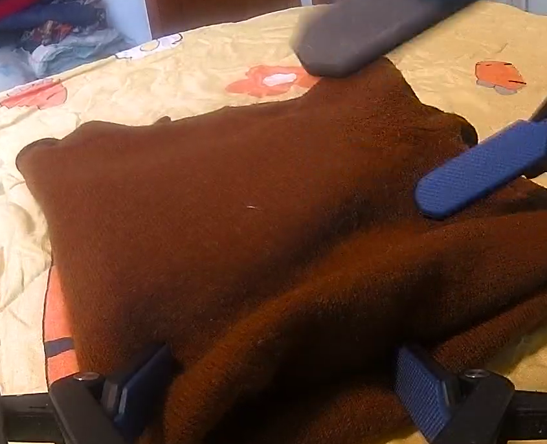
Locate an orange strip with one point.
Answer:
(55, 322)

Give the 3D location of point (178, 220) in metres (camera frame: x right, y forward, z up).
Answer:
(-0.036, 0.183, 0.001)

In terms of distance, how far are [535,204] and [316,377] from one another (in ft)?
0.357

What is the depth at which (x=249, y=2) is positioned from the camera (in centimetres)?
254.1

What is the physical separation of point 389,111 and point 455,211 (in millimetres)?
76

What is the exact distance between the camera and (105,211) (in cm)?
20.0

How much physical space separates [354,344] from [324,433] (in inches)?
1.07

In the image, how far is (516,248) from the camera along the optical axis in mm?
144

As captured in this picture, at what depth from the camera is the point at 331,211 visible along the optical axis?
0.578ft

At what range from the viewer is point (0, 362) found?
18.5 centimetres

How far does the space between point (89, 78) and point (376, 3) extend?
1.859ft

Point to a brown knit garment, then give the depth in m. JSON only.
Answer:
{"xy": [289, 219], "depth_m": 0.174}

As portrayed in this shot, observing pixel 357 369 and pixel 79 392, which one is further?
pixel 357 369

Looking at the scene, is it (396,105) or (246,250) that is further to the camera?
(396,105)

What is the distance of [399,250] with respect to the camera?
14.7 centimetres

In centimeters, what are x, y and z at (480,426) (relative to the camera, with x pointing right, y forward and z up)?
(3.7, 7.5, -3.6)

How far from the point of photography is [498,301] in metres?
0.140

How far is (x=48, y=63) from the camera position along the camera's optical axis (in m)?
1.772

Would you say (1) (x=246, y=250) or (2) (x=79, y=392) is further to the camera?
(1) (x=246, y=250)
